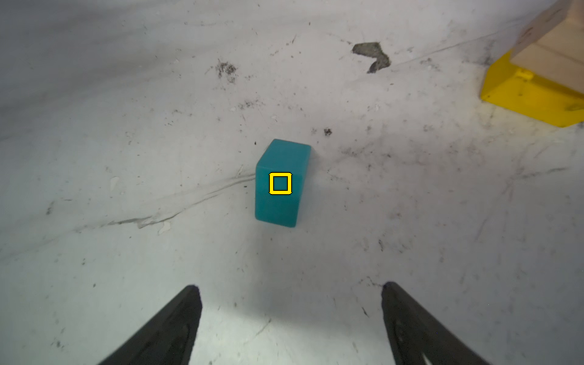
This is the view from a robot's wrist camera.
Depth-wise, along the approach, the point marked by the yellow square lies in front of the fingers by 1.9 inches.
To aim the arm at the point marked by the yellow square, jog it 0.1 inches to the left and 1.1 inches up.
